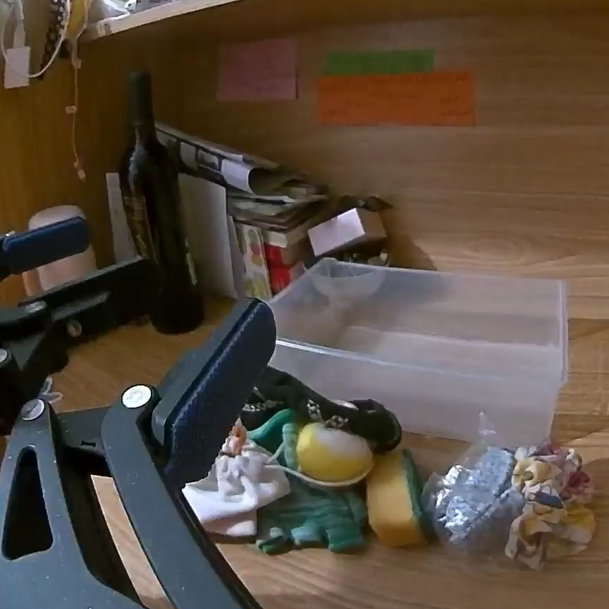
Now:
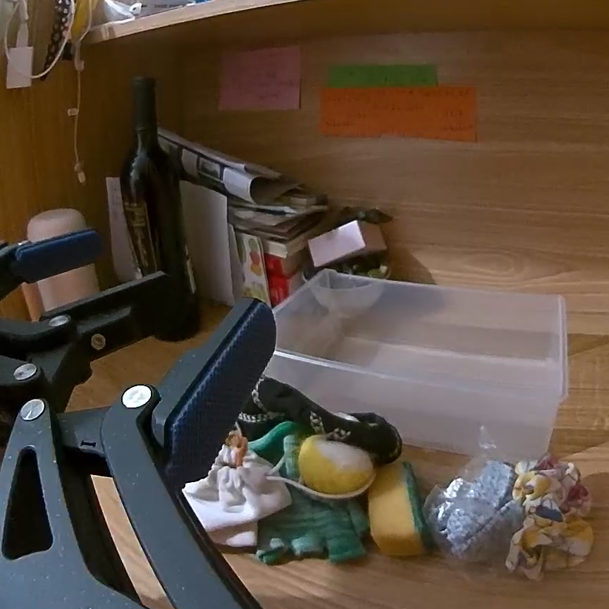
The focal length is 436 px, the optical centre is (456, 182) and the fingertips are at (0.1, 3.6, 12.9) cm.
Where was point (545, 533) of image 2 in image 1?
[544, 520]
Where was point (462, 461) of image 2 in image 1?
[462, 448]
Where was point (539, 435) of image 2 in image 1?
[540, 420]
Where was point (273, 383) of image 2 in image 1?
[272, 372]
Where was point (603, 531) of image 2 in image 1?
[606, 519]
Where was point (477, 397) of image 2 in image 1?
[477, 384]
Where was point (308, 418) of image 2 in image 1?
[305, 406]
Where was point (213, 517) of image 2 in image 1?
[212, 506]
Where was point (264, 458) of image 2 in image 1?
[263, 447]
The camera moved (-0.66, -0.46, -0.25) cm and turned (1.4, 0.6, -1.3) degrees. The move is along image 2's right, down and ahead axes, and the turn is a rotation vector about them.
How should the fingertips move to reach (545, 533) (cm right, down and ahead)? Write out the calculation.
Same point in image 1: (544, 520)
Lens distortion: too large to triangulate
Estimated depth: about 17.0 cm
Right of the camera: about 4.7 cm
Down from the camera: about 18.5 cm
From the fingertips = (right, down, depth) - fingertips = (4.7, 18.5, 17.0) - (0.1, 3.6, 12.9) = (4.6, 14.9, 4.1) cm
Between the fingers? no
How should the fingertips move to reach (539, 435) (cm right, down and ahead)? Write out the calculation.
Same point in image 1: (540, 420)
Lens distortion: too large to triangulate
Estimated depth: about 27.0 cm
Right of the camera: about 6.0 cm
Down from the camera: about 18.1 cm
From the fingertips = (right, down, depth) - fingertips = (6.0, 18.1, 27.0) - (0.1, 3.6, 12.9) = (5.9, 14.5, 14.1) cm
Between the fingers? no
